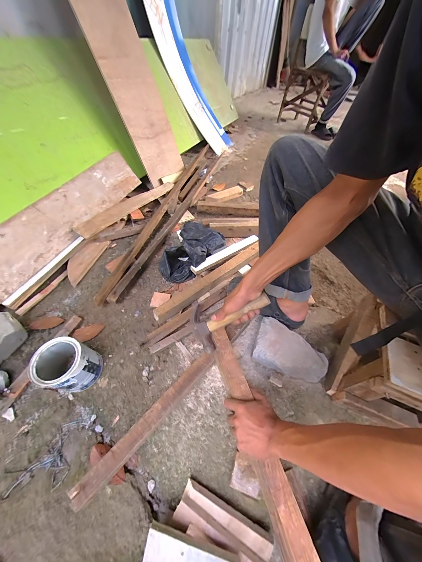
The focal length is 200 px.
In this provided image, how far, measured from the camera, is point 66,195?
2.582ft

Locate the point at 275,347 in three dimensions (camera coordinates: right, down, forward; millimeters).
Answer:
(181, 188, 560)

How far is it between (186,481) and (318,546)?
10.38 inches

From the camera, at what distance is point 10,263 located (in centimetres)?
66.1

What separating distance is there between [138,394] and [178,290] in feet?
1.110

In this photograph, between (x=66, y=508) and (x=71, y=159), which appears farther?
(x=71, y=159)

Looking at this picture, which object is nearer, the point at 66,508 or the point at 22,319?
the point at 66,508

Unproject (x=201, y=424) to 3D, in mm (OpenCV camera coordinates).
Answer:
(-25, 365, 506)

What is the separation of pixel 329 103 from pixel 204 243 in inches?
87.85

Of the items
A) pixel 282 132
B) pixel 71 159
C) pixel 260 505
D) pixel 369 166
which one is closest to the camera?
pixel 369 166

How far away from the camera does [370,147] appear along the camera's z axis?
0.248 metres

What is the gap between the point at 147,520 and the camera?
1.348 feet

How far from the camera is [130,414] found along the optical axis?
51.0 cm

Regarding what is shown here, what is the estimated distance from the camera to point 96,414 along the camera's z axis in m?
0.513

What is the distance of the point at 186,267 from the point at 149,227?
0.947ft

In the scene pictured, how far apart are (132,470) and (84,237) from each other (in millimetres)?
762

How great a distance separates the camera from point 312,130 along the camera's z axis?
6.784 feet

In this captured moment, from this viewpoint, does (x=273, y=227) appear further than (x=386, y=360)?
Yes

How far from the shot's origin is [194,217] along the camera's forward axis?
994 millimetres

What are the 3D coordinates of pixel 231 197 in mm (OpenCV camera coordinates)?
(117, -485, 1150)

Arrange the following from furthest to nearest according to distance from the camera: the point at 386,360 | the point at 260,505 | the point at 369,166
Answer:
the point at 260,505
the point at 386,360
the point at 369,166

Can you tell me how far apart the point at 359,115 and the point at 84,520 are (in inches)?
33.11

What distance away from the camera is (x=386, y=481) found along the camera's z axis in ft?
0.580
